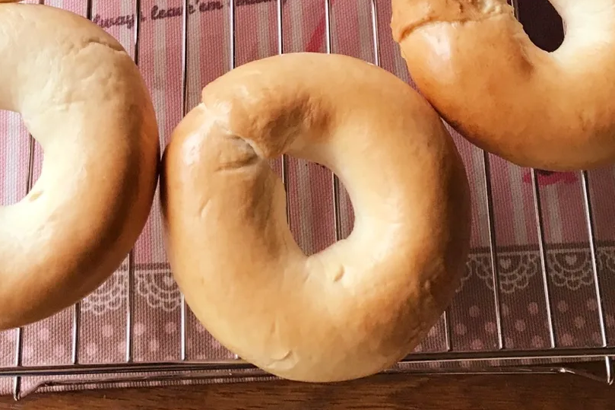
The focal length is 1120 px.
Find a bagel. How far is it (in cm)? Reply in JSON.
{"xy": [257, 236], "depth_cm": 35.0}
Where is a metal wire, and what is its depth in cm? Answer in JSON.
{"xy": [184, 52], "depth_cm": 41.4}
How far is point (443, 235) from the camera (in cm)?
35.1
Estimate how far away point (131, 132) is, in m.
0.36
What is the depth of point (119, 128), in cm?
35.5
